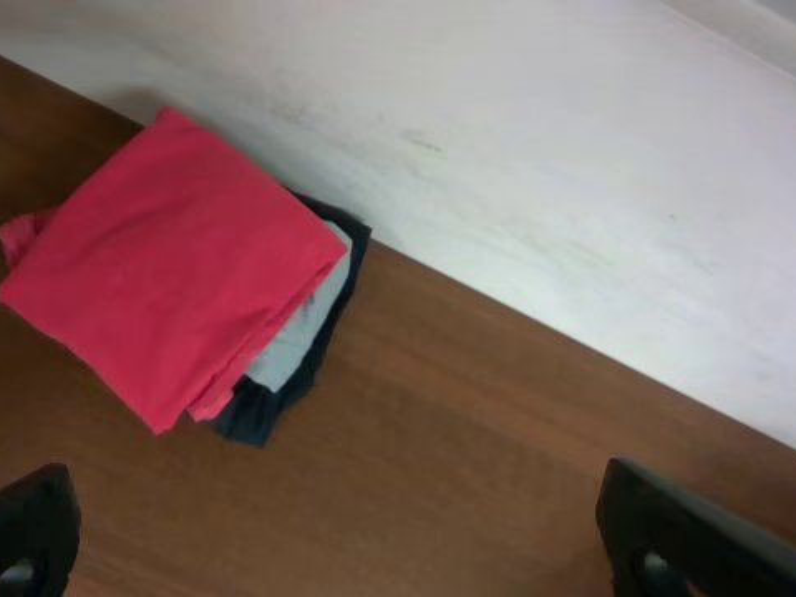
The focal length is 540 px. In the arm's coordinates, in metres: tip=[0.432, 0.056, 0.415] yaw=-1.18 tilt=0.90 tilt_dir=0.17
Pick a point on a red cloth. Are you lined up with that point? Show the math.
Red cloth: at (166, 272)
Where the gripper would land if it went straight down: (209, 525)
Gap right in the picture ~ -0.060 m
Gap up in the picture ~ 0.191 m
Picture right, in the arm's axes = (cos(yaw), sin(yaw)) = (cos(-1.18), sin(-1.18)) = (0.381, -0.925)
Picture up, in the arm's axes = (-sin(yaw), cos(yaw)) = (0.925, 0.381)
Move = gap right * picture right + gap up * picture up = -0.060 * (0.381, -0.925) + 0.191 * (0.925, 0.381) = (0.154, 0.128) m
Goal = tip + move = (0.432, 0.056) + (0.154, 0.128) = (0.586, 0.184) m
Distance to move = sqrt(0.154**2 + 0.128**2) = 0.200 m
Lined up (within 0.02 m)? 0.200 >= 0.02, so no
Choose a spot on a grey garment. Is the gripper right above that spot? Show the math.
Grey garment: at (277, 362)
Where the gripper would land if it went straight down: (209, 525)
Gap right in the picture ~ 0.041 m
Gap up in the picture ~ 0.132 m
Picture right, in the arm's axes = (cos(yaw), sin(yaw)) = (cos(-1.18), sin(-1.18)) = (0.381, -0.925)
Picture up, in the arm's axes = (-sin(yaw), cos(yaw)) = (0.925, 0.381)
Move = gap right * picture right + gap up * picture up = 0.041 * (0.381, -0.925) + 0.132 * (0.925, 0.381) = (0.138, 0.012) m
Goal = tip + move = (0.432, 0.056) + (0.138, 0.012) = (0.570, 0.068) m
Distance to move = sqrt(0.138**2 + 0.012**2) = 0.139 m
Lined up (within 0.02 m)? 0.139 >= 0.02, so no
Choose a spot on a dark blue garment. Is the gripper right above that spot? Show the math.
Dark blue garment: at (244, 423)
Where the gripper would land if it went straight down: (209, 525)
Gap right in the picture ~ 0.021 m
Gap up in the picture ~ 0.085 m
Picture right, in the arm's axes = (cos(yaw), sin(yaw)) = (cos(-1.18), sin(-1.18)) = (0.381, -0.925)
Picture up, in the arm's axes = (-sin(yaw), cos(yaw)) = (0.925, 0.381)
Move = gap right * picture right + gap up * picture up = 0.021 * (0.381, -0.925) + 0.085 * (0.925, 0.381) = (0.087, 0.013) m
Goal = tip + move = (0.432, 0.056) + (0.087, 0.013) = (0.519, 0.069) m
Distance to move = sqrt(0.087**2 + 0.013**2) = 0.088 m
Lined up (within 0.02 m)? 0.088 >= 0.02, so no
